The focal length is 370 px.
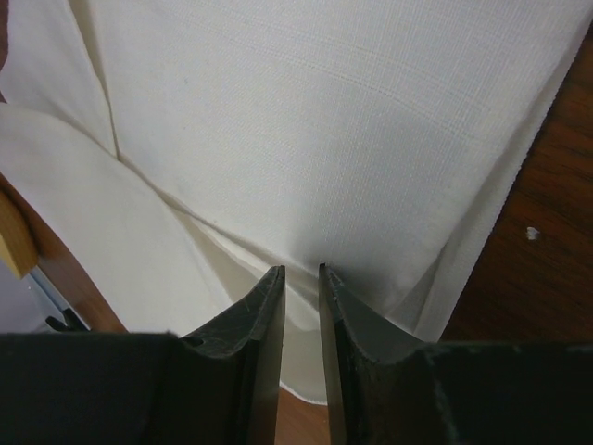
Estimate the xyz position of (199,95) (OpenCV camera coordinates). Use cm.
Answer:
(-4.4, -5.6, 15.4)

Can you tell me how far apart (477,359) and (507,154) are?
7.4cm

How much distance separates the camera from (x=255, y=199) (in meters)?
0.159

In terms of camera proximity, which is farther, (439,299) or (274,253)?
(274,253)

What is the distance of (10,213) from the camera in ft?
1.595

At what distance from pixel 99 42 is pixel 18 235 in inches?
17.13

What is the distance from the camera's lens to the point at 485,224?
0.334ft

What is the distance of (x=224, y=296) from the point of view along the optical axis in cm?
20.5

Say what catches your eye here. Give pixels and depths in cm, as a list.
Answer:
- napkin (305,120): 12.5 cm

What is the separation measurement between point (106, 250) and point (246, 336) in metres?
0.266

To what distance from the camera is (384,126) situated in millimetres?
108

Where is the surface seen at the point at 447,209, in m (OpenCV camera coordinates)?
(0.042, -0.006, 0.107)

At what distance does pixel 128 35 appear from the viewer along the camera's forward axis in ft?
0.548

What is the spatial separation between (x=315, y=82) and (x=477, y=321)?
9.3cm

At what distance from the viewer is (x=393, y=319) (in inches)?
5.43

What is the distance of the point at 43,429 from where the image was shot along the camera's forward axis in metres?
0.029

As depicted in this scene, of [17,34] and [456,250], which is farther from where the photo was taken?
[17,34]

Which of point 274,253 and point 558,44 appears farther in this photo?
point 274,253
